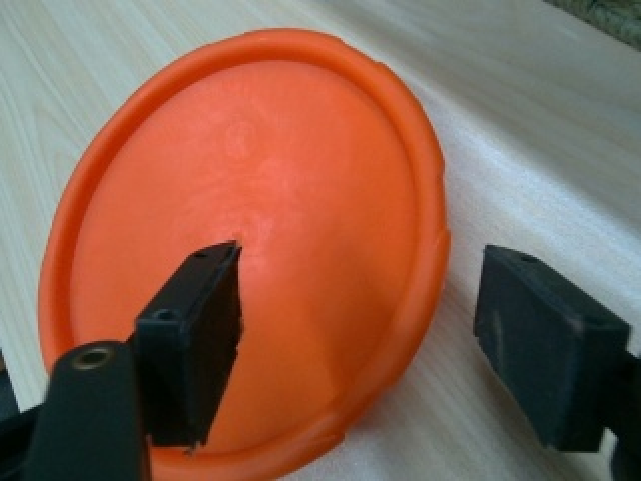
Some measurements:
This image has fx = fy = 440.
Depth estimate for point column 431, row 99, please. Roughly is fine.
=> 0.14m
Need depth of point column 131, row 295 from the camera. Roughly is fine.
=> 0.16m
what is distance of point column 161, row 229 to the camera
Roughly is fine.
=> 0.16m
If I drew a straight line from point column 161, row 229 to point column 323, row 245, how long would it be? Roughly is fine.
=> 0.07m
